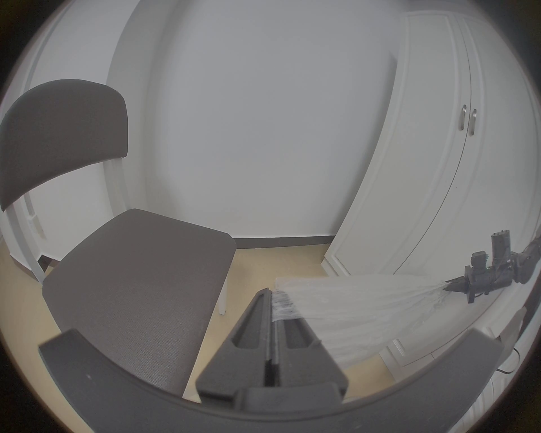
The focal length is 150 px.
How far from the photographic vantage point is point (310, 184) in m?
0.838

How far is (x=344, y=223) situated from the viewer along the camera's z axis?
0.787 metres

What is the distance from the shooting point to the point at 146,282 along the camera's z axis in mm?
193

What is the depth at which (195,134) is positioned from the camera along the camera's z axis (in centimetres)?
52.6

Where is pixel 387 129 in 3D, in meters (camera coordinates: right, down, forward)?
(0.559, -0.421, 0.512)

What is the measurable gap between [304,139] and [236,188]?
0.430 meters

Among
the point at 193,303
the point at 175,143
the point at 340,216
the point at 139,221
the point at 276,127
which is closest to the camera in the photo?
the point at 193,303

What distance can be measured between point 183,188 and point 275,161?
1.542 feet

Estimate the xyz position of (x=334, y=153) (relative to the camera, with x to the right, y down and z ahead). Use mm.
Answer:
(378, -374, 772)

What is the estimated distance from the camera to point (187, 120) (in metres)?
0.484

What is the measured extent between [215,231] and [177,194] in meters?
0.430

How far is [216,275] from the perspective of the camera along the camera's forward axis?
0.260 m

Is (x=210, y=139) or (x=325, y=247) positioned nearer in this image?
(x=210, y=139)

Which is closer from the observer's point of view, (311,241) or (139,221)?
(139,221)

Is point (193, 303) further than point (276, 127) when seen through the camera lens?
No

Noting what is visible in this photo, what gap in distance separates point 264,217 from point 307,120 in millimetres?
579

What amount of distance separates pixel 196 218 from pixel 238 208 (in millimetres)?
234

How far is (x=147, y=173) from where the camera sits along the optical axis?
0.532 meters

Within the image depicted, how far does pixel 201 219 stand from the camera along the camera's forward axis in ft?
2.452

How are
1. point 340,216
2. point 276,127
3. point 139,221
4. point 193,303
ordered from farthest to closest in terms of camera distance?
1. point 340,216
2. point 276,127
3. point 139,221
4. point 193,303

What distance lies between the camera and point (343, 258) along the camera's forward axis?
779 millimetres

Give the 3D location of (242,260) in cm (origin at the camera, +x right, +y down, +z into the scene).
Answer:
(-16.7, 25.9, 86.4)

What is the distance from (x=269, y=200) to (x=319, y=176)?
0.330m
